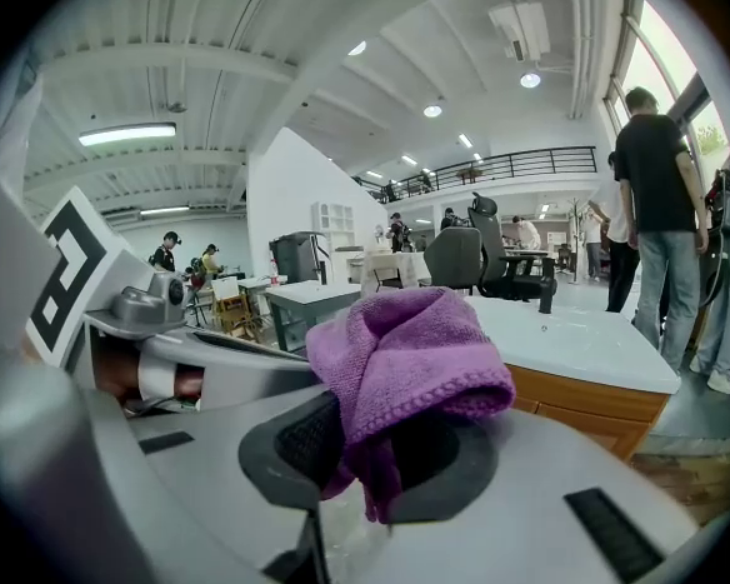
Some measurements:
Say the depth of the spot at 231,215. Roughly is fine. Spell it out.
Fourteen feet.
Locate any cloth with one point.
398,362
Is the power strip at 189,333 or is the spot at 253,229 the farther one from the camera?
Not in view.
